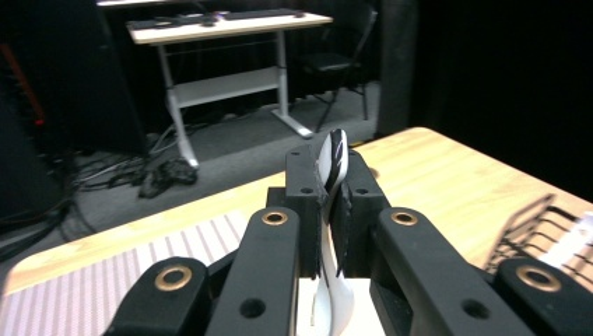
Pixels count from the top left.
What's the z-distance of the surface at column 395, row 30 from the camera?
140.7 centimeters or so.
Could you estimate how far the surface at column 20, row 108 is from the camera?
162.5 centimeters.
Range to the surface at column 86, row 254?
I'd say 42.2 centimeters.
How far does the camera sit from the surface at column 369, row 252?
Looks like 8.4 centimeters.
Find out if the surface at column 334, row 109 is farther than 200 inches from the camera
No.
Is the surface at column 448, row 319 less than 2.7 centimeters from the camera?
No.
